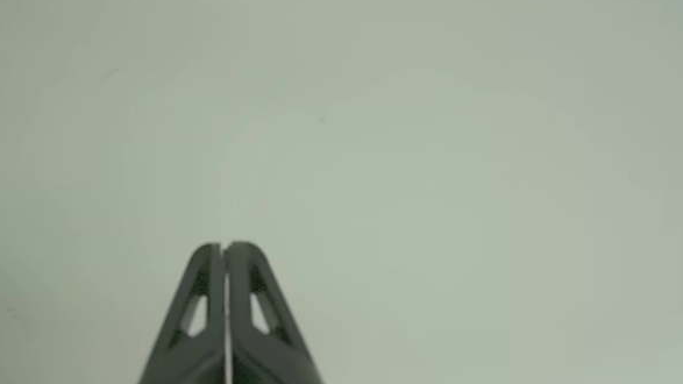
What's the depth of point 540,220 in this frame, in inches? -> 30.1
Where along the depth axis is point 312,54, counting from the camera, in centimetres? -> 61.6
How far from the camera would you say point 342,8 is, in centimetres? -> 60.0
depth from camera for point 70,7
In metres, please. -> 0.544
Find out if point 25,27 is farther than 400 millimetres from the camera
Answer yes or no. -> yes
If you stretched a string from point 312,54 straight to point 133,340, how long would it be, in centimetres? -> 46.6
